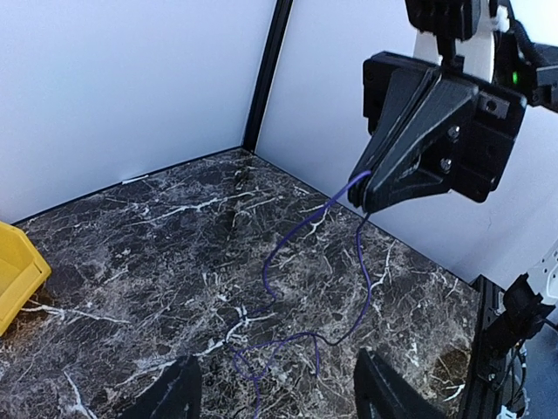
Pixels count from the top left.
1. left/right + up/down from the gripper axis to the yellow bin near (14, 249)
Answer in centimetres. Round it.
left 35, down 8
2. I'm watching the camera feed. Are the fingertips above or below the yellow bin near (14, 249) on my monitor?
below
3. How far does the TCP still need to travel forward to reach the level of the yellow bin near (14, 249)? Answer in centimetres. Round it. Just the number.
19
